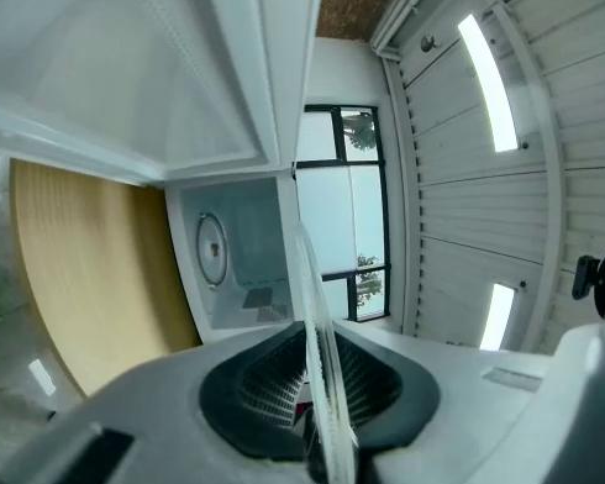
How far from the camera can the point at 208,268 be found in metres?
0.402

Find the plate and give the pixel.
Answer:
(316, 345)

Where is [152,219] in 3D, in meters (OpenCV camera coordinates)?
(-0.268, -0.039, 0.280)

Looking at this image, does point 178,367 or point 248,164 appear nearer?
point 178,367

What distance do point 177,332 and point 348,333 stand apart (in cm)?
36.5

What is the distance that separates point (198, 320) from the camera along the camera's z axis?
0.334 metres

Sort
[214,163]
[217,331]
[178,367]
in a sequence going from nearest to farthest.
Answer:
1. [178,367]
2. [214,163]
3. [217,331]

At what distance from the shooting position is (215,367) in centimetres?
6.3

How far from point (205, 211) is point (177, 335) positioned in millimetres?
274

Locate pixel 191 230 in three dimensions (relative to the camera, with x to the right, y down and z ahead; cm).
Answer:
(-21.7, -2.2, 33.5)

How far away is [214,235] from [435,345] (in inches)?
19.07

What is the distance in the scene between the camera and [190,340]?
33.6cm

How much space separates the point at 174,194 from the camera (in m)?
0.294

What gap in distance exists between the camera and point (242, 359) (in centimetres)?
6.8

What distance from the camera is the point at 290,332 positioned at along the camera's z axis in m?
0.093

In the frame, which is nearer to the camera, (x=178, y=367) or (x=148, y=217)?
(x=178, y=367)

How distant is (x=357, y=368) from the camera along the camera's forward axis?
0.076 metres

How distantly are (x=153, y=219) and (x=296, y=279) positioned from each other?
285 millimetres
